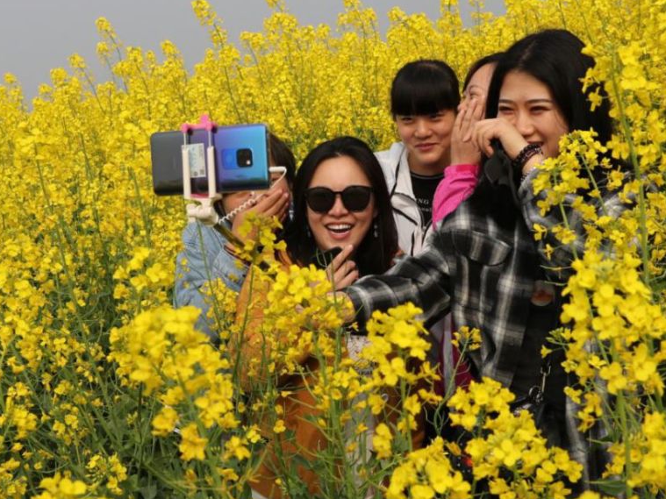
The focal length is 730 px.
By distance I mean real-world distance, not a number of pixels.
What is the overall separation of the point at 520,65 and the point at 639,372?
1.06 meters

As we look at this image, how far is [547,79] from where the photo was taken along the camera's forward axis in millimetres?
1983

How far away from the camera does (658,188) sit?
2084mm

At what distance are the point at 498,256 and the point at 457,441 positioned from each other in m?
0.51

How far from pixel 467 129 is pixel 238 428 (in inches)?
45.0

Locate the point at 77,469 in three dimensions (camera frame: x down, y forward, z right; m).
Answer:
(0.63, 2.09, -0.73)

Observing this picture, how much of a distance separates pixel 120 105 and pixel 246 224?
403 centimetres

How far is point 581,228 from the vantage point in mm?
1838

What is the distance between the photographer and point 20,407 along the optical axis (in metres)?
2.19

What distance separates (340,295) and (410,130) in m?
1.22

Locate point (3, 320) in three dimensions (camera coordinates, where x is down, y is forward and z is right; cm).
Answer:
(27, 272, -124)

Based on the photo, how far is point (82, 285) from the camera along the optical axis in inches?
121

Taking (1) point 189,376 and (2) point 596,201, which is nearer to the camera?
(1) point 189,376

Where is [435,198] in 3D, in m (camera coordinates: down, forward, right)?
(-0.16, 2.28, 0.32)

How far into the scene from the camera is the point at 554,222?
1790mm

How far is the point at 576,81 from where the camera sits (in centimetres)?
199

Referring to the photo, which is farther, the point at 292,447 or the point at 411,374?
the point at 292,447

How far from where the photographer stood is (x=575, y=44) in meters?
2.08

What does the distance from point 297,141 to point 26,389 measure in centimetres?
327

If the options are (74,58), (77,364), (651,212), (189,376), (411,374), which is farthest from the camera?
(74,58)

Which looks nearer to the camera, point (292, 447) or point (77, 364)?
point (292, 447)

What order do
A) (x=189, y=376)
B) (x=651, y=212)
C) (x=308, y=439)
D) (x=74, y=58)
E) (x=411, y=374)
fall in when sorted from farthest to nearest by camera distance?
(x=74, y=58), (x=308, y=439), (x=651, y=212), (x=411, y=374), (x=189, y=376)

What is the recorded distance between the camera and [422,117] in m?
2.86
